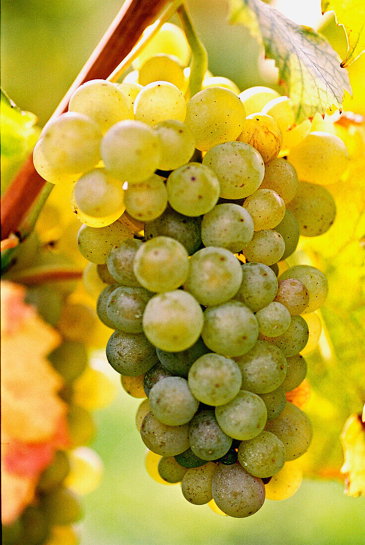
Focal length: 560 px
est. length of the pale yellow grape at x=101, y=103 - 0.015m
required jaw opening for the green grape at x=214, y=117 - 0.016m
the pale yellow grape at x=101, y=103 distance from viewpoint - 0.130m
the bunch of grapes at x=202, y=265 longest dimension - 0.114m
